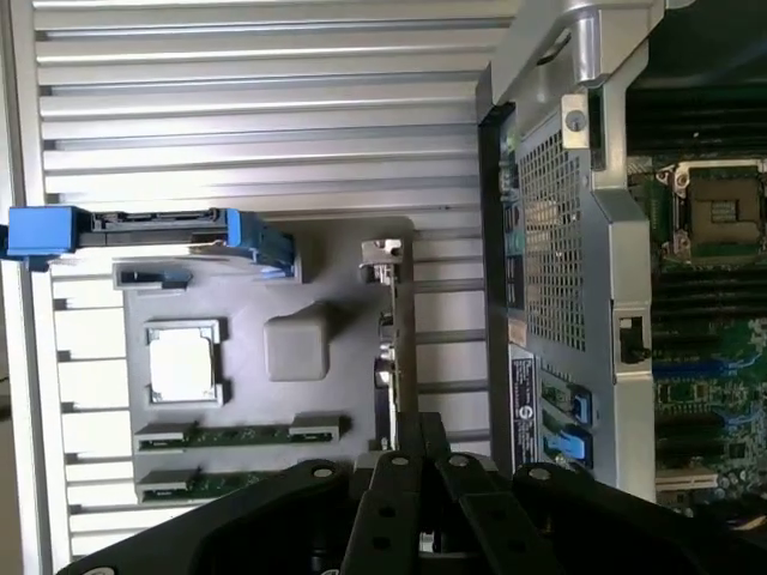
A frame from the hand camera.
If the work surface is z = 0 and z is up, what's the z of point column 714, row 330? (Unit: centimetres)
Approximately 1.9cm.
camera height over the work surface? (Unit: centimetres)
Approximately 36.4cm.
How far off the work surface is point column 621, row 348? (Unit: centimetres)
Approximately 17.0cm.
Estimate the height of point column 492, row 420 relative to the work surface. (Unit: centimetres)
Approximately 1.6cm.
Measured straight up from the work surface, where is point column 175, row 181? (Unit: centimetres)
Approximately 0.0cm.
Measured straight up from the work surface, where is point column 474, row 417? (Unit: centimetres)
Approximately 0.0cm.
